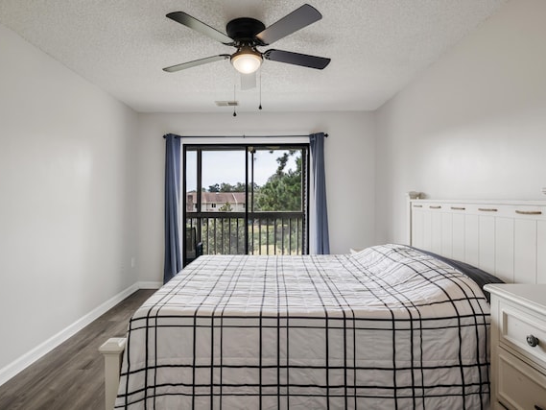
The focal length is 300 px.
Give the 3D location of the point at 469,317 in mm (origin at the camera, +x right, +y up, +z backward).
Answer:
(976, -559, -1537)

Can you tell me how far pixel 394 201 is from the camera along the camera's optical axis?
365 centimetres

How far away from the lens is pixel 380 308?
5.08ft

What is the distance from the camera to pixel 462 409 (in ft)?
4.80

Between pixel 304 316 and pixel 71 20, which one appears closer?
pixel 304 316

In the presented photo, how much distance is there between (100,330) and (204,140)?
265 cm

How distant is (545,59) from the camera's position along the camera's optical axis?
1671 mm

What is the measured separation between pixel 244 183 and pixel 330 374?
323cm

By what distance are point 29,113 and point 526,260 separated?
3.45m

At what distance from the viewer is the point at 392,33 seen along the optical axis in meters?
2.23

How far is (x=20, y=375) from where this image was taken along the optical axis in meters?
2.10

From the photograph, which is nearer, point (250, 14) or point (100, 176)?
point (250, 14)

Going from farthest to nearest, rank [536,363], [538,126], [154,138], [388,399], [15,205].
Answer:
[154,138], [15,205], [538,126], [388,399], [536,363]

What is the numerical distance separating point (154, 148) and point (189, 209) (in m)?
1.00

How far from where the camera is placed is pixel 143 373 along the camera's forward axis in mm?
1412

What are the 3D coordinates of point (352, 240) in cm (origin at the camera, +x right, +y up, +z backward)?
(111, -50, -427)

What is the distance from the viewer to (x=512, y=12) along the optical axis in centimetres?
188

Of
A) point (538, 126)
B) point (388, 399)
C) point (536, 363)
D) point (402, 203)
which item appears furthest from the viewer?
point (402, 203)

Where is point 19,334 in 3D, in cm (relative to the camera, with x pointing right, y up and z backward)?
(-189, -97, -217)

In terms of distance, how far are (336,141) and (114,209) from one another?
9.95 ft

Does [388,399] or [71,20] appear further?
[71,20]

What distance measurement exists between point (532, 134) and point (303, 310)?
162 centimetres

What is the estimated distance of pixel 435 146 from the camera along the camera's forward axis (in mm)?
2764
